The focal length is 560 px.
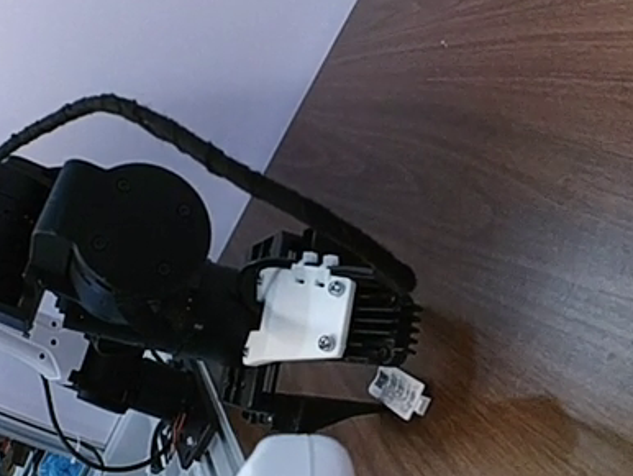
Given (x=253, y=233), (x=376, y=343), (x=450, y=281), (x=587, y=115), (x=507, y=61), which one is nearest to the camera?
(x=376, y=343)

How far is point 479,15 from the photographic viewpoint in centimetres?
45.0

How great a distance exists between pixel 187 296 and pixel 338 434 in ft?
0.54

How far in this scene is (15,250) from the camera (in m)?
0.25

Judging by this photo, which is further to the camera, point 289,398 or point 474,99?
point 474,99

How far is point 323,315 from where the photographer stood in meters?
0.25

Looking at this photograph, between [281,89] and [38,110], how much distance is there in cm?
33.8

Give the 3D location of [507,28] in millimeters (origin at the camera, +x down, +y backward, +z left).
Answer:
(-165, -406, -155)

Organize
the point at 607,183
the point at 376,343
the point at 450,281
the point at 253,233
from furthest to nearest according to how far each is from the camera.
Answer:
the point at 253,233, the point at 450,281, the point at 607,183, the point at 376,343

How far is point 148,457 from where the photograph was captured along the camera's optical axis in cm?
63.5

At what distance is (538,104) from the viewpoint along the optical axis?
344 millimetres

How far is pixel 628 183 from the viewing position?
0.26 meters

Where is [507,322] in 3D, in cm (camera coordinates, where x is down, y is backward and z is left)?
(4.6, -29.6, -10.7)

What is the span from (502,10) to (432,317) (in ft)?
0.86

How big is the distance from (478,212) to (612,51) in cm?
13.8

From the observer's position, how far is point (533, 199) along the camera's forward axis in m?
0.32

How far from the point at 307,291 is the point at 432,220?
6.38 inches

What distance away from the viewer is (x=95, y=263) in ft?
0.65

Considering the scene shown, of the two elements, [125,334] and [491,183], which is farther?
[491,183]

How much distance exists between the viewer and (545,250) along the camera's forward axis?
29.3 centimetres

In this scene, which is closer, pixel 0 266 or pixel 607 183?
pixel 0 266

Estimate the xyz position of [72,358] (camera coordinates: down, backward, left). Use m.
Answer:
(0.121, -0.511, 0.242)

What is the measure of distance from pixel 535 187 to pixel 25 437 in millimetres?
805
